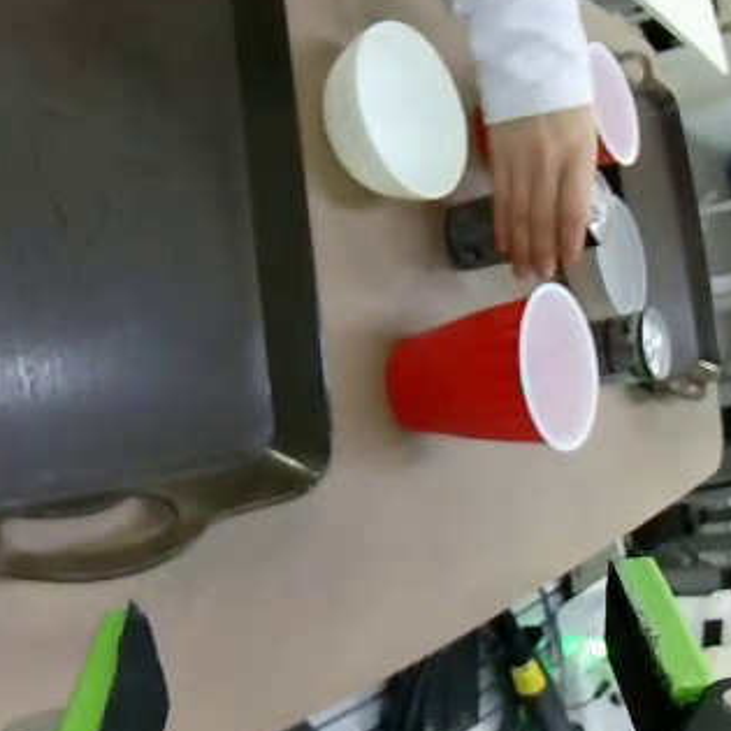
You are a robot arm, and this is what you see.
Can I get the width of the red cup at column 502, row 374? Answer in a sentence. Measured across, the red cup at column 502, row 374 comes to 7.8 centimetres.
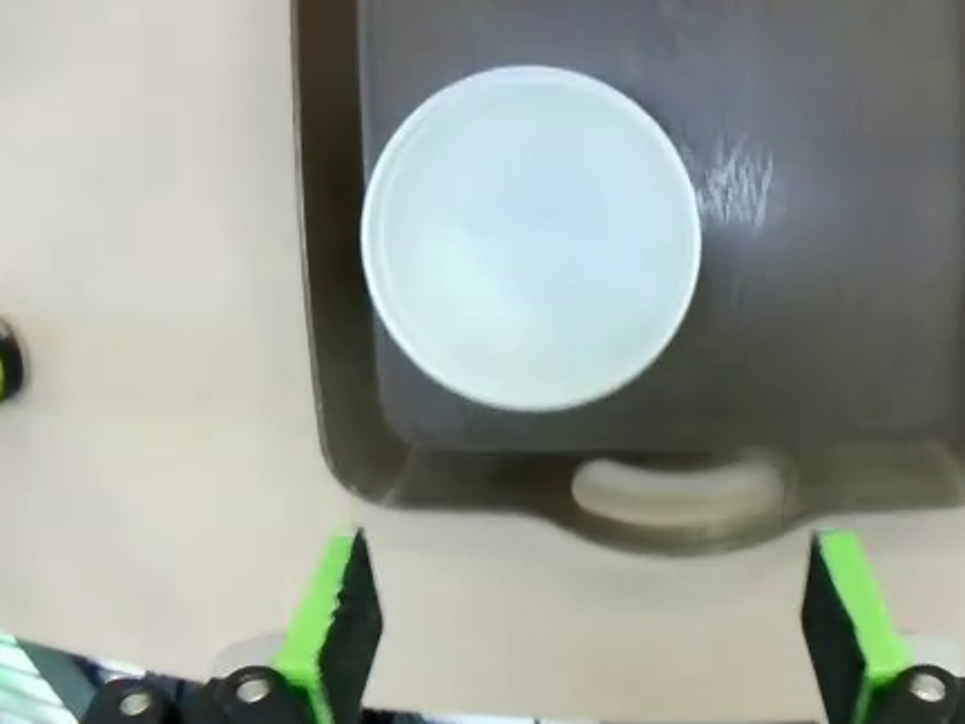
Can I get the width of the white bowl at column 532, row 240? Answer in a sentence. Measured across, the white bowl at column 532, row 240 comes to 11.3 centimetres.
